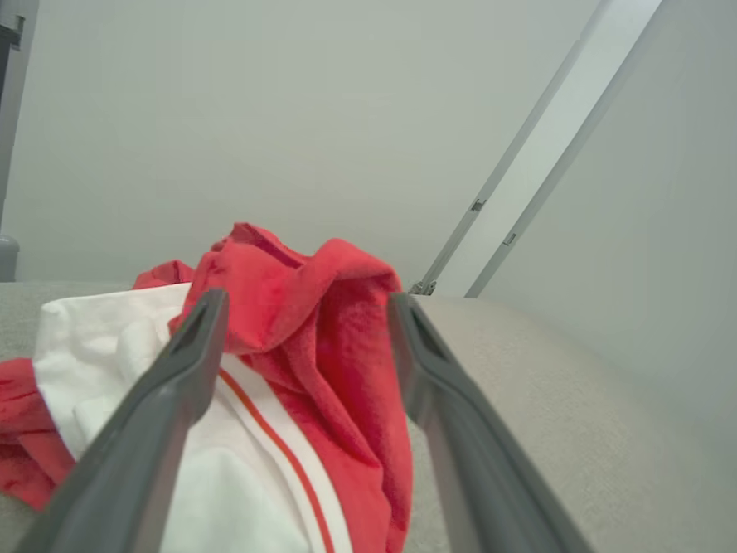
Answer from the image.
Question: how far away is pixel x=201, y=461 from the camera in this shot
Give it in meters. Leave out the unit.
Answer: 0.125

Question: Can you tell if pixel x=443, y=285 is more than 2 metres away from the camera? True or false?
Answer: false

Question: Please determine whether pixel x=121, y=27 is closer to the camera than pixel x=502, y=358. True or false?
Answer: true

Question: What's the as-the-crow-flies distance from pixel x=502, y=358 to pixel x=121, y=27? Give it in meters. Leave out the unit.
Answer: 0.600

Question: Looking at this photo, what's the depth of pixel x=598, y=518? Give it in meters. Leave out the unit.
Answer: 0.333

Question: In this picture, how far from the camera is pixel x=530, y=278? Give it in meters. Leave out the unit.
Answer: 1.109

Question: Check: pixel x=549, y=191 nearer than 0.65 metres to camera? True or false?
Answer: false

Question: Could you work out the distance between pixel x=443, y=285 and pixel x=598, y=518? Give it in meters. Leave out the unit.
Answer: 0.986

